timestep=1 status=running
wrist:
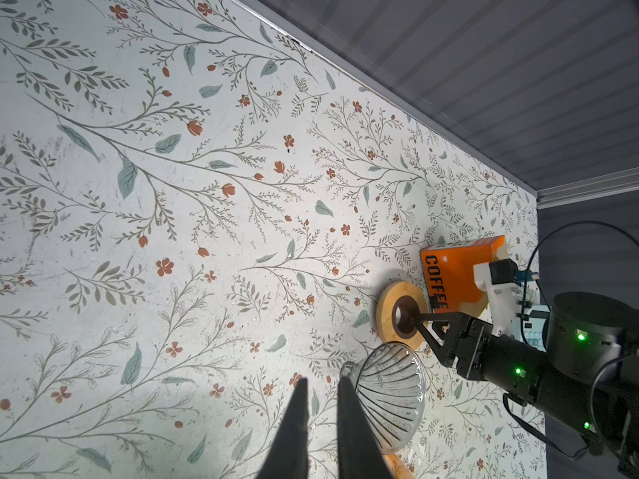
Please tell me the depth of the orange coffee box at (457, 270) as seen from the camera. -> About 41.8 cm.
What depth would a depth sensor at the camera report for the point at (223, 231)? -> About 31.5 cm.
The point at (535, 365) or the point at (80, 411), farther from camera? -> The point at (535, 365).
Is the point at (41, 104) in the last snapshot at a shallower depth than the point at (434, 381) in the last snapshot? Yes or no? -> Yes.
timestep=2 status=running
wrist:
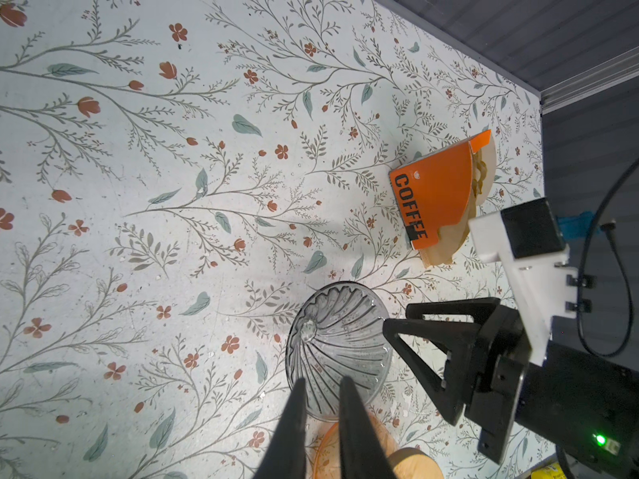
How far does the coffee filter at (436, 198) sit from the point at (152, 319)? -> About 32.7 cm.
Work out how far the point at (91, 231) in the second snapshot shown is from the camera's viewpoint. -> About 22.6 cm.
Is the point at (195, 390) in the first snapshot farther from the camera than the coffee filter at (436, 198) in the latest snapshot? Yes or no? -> No.
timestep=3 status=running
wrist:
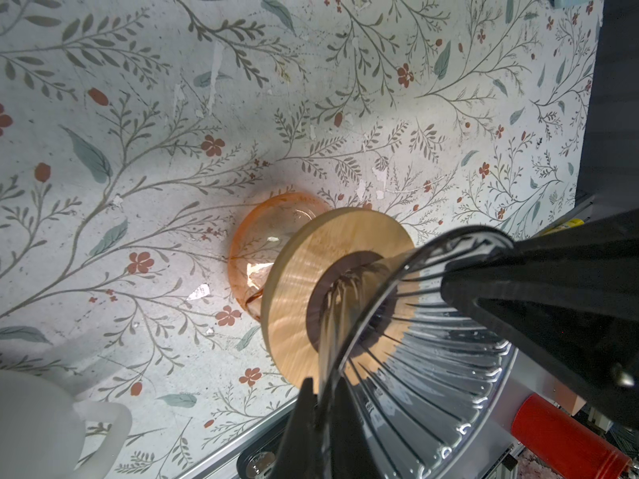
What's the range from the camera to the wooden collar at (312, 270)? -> About 13.1 cm.
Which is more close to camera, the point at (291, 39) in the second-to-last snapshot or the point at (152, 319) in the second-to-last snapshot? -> The point at (152, 319) in the second-to-last snapshot.
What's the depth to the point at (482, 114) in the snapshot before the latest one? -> About 49.5 cm.
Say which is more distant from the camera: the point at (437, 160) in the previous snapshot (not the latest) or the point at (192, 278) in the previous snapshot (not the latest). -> The point at (437, 160) in the previous snapshot (not the latest).
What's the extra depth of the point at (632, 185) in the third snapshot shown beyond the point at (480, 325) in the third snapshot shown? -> About 32.4 cm.
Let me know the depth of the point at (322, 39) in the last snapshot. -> About 20.3 cm.
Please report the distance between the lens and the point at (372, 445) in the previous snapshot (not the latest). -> About 6.5 cm.
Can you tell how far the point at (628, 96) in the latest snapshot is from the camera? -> About 42.6 cm.
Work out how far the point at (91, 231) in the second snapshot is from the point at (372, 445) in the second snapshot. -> About 26.4 cm.
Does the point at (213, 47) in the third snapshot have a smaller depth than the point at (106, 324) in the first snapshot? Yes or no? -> Yes.
